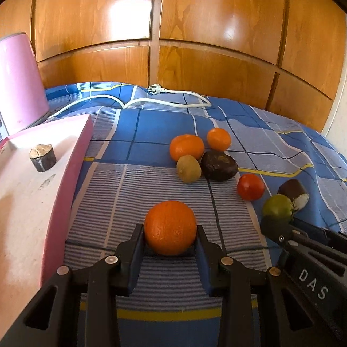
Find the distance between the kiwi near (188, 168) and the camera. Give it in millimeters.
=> Its depth is about 165 mm.
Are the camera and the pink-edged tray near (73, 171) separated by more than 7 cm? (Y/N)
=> Y.
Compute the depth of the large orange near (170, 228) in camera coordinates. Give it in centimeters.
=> 9.8 cm from the camera.
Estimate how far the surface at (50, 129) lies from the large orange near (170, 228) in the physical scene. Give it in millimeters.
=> It comes to 251 mm.
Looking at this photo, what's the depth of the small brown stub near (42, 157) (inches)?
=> Approximately 5.8 in.
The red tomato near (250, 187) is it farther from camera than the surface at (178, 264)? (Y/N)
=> Y.
